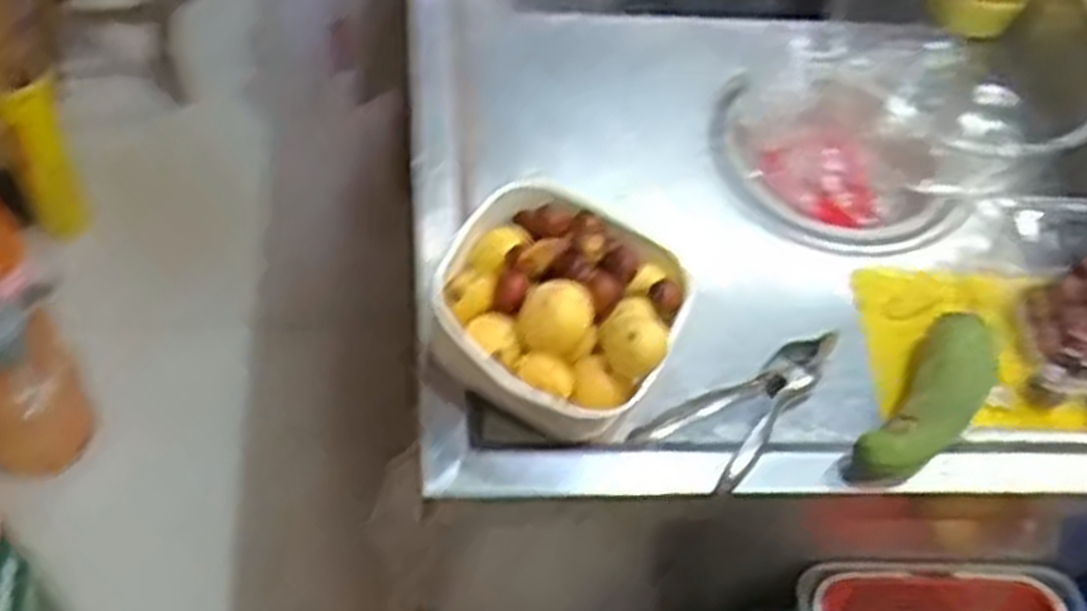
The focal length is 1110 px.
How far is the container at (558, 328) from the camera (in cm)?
77.9
